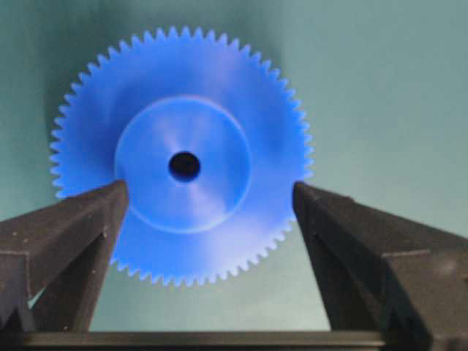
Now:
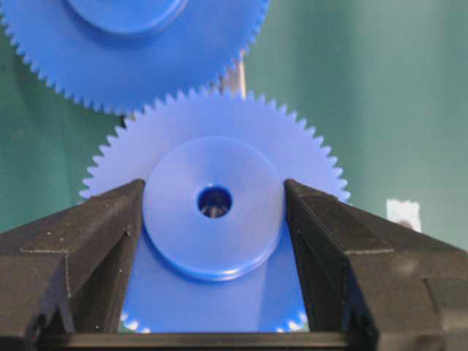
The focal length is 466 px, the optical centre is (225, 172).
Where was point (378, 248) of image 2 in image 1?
on the gripper
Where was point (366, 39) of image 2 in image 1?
out of view
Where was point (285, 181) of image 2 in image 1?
moved
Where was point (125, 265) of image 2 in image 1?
moved
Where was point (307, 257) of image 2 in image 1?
on the gripper
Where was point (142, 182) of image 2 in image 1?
moved
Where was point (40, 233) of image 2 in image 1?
on the gripper
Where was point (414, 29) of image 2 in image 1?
out of view
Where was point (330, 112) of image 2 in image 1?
out of view
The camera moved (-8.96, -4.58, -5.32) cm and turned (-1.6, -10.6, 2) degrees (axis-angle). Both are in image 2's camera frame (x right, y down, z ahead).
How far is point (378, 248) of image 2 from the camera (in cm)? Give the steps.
Match in image 1: it moves with the camera, so can't triangulate
Estimated depth: about 9.8 cm
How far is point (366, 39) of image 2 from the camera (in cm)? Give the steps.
Match in image 1: out of view, so can't triangulate
Estimated depth: about 22.3 cm
